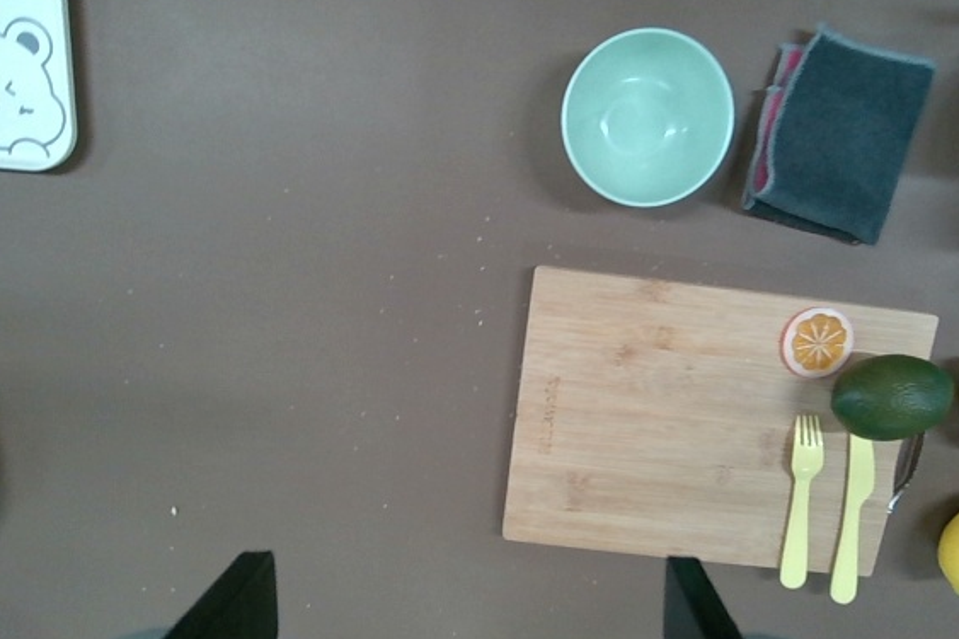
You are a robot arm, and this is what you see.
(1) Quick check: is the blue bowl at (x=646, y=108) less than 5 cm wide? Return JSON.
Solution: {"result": false}
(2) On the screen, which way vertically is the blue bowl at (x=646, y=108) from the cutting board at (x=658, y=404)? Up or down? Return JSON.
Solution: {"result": "up"}
